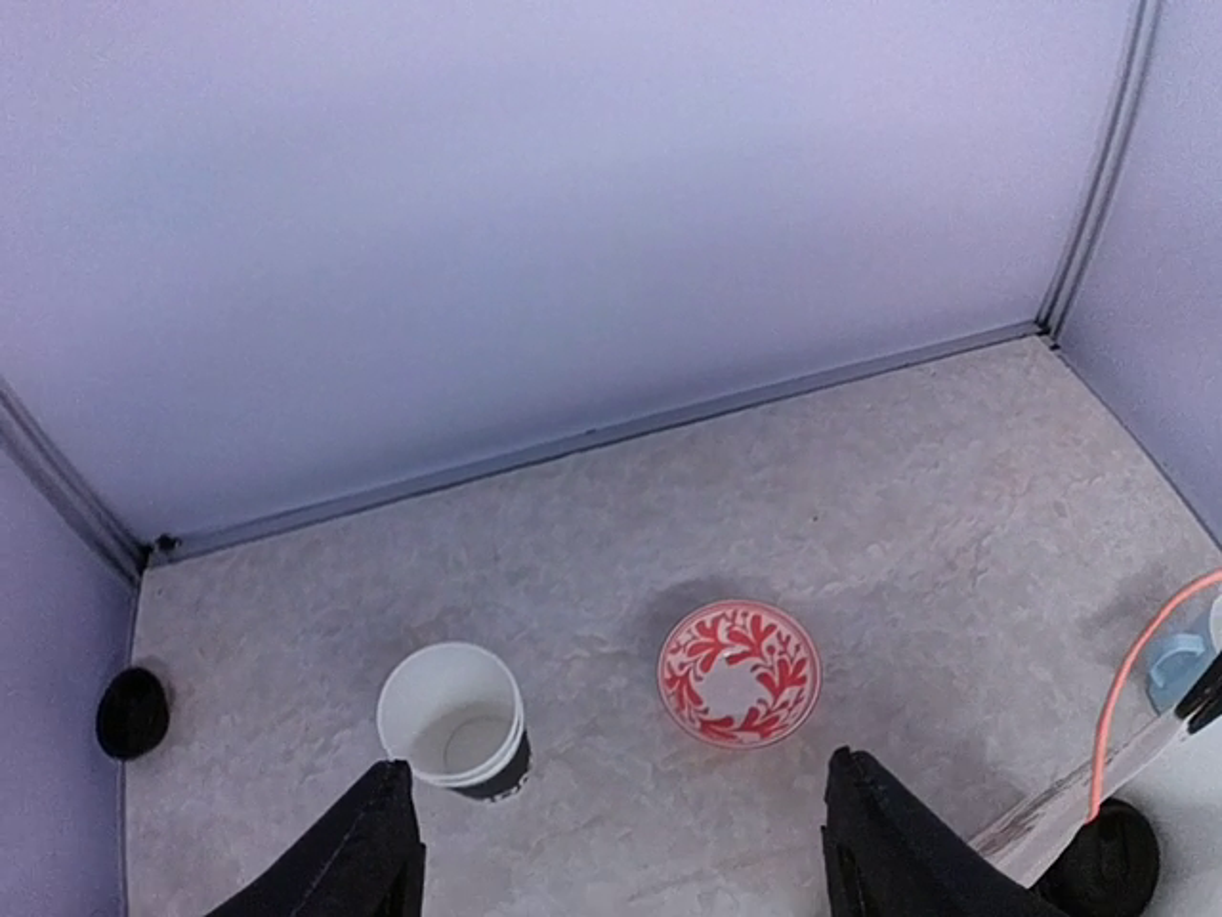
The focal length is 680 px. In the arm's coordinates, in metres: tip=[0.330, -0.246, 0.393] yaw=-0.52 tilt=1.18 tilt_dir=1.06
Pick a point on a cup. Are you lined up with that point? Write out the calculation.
Cup: pixel (451, 717)
Where the gripper would land if lowered vertically: (636, 916)
Gap right in the picture ≈ -0.122 m
Gap up in the picture ≈ 0.131 m
Picture right, in the arm's axes = (cos(yaw), sin(yaw)) = (cos(-0.52), sin(-0.52)) = (0.868, -0.497)
Picture up, in the arm's axes = (-sin(yaw), cos(yaw)) = (0.497, 0.868)
Move = gap right * picture right + gap up * picture up = -0.122 * (0.868, -0.497) + 0.131 * (0.497, 0.868) = (-0.041, 0.174) m
Goal = tip + move = (0.330, -0.246) + (-0.041, 0.174) = (0.289, -0.072) m
Length of the move = sqrt((-0.041)^2 + 0.174^2) = 0.179 m
Lined up (within 0.02 m)? 0.179 >= 0.02, so no
